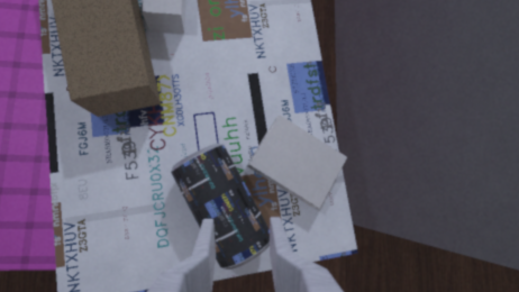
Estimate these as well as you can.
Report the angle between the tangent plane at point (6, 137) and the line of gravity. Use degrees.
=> 90
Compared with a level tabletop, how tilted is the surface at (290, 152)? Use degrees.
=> 0
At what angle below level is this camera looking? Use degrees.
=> 77
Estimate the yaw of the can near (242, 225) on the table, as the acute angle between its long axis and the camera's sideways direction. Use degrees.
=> 61
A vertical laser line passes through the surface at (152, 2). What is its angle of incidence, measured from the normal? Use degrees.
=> 0
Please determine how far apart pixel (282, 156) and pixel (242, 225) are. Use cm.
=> 10
